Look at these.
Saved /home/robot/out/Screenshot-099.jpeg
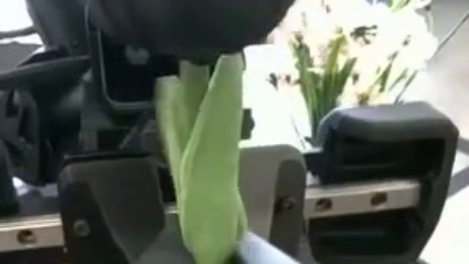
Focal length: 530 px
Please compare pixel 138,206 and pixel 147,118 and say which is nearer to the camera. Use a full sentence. Of pixel 138,206 and pixel 147,118, nearest the camera position is pixel 138,206.
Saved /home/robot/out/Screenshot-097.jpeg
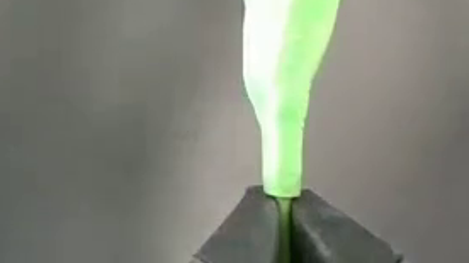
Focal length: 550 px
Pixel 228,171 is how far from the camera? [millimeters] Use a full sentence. From the lens, pixel 228,171 is about 246 mm away.
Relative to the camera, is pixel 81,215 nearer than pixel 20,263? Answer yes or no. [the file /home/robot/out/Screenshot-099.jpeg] yes
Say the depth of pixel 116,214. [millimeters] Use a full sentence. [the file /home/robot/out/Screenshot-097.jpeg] The z-distance from the camera to pixel 116,214 is 228 mm.
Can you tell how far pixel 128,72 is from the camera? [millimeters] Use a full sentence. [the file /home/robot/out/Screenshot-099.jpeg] From where the picture was taken, pixel 128,72 is about 178 mm away.
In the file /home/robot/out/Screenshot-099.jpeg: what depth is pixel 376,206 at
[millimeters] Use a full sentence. Looking through the camera, pixel 376,206 is about 191 mm away.
